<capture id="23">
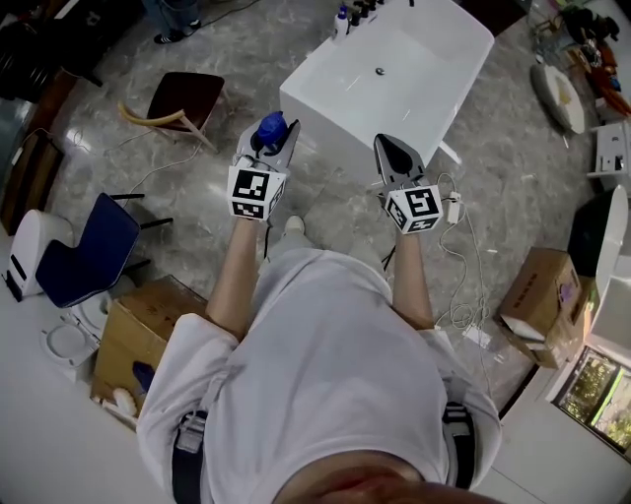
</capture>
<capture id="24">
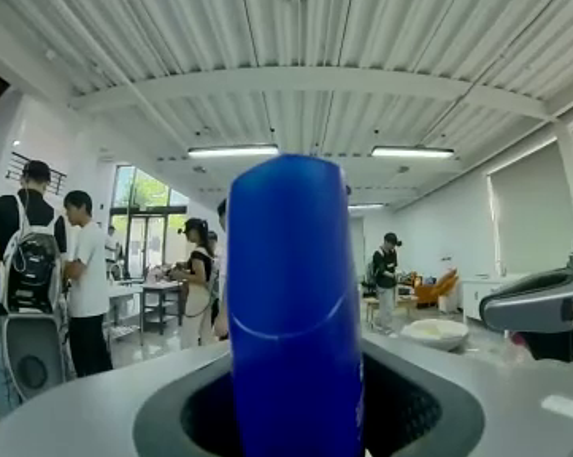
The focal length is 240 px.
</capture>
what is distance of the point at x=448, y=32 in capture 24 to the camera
4 feet.

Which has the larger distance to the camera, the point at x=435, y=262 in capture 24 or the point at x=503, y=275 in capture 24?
The point at x=435, y=262 in capture 24.

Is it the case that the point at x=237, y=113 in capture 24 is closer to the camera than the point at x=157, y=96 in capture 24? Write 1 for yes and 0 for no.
0

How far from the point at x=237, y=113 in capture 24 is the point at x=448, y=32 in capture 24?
8 feet.

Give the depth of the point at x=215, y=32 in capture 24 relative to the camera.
5 feet.

